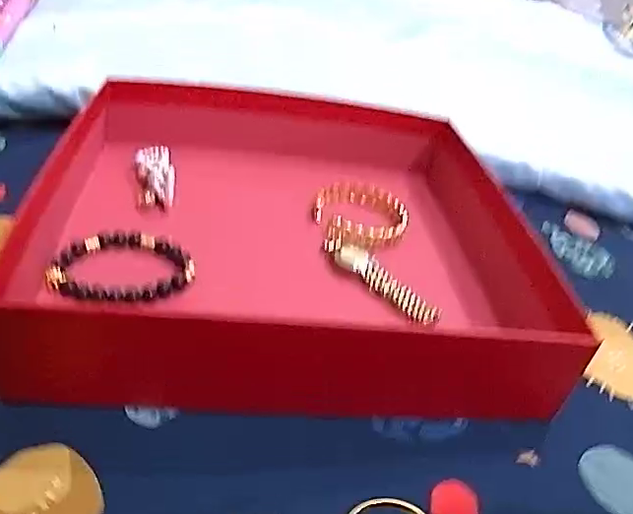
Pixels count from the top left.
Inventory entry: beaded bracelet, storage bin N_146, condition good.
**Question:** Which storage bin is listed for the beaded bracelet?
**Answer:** Bin N_146

**Question:** Looking at this photo, would you say point <442, 306> is nearer to the camera than point <23, 261>?
**Answer:** no

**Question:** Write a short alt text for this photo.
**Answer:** A few pieces of jewellery lie spread out in a shallow open box on a patterned cloth.

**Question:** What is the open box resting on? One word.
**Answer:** Fabric

**Question:** The red tray located at <278, 361> is less than 13 inches from camera, true?
**Answer:** yes

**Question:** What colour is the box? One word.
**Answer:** Red

